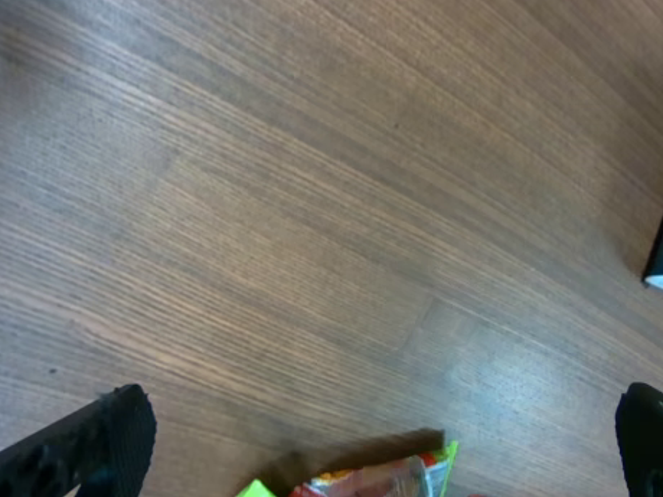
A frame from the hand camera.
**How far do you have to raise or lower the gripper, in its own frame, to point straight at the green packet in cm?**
down by 17.0 cm

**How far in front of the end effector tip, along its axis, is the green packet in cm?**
11.2 cm

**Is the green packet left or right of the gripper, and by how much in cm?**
right by 1.2 cm

